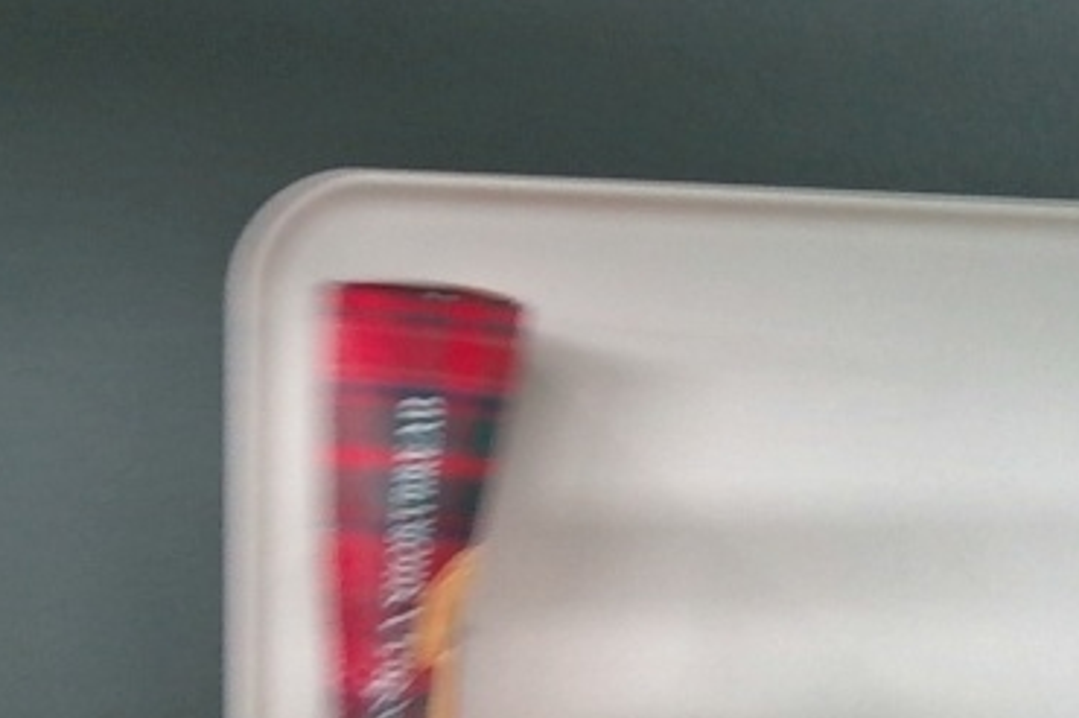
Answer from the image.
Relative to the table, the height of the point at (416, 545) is 4.1 inches.
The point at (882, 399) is 0.0 inches above the table.
